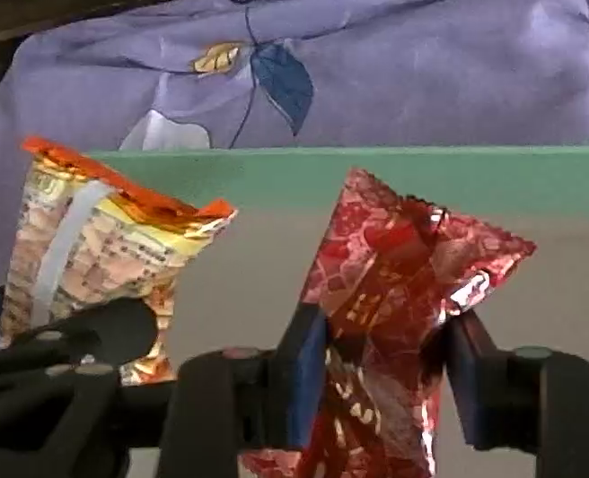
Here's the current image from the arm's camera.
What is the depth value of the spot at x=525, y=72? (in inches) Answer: about 10.7 inches
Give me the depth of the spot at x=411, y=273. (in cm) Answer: about 13.9 centimetres
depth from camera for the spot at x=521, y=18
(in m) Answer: about 0.275 metres
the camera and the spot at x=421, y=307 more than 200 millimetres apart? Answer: no
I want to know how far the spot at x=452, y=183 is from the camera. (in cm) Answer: about 21.7 centimetres
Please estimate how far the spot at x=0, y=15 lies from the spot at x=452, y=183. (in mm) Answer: about 445 millimetres
